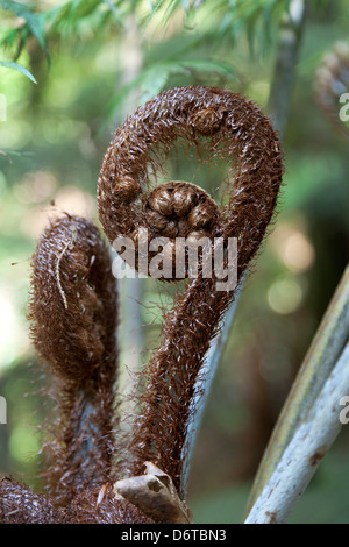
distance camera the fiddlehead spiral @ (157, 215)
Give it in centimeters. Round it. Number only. 47
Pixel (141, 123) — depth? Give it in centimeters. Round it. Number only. 47
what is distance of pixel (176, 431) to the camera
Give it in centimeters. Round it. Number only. 48
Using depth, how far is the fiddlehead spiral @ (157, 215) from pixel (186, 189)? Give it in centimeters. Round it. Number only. 2
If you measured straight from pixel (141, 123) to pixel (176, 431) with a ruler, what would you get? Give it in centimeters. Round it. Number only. 17
